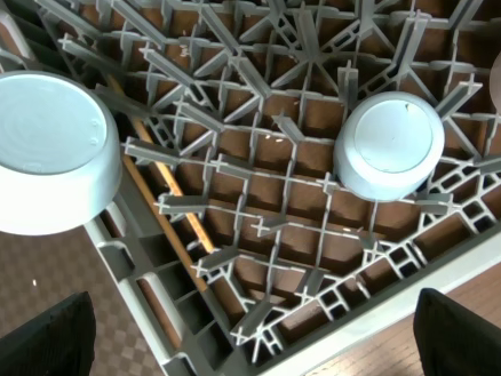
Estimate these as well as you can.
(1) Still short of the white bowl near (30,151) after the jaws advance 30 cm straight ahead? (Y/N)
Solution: N
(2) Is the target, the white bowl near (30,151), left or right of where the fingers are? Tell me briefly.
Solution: Left, that's it.
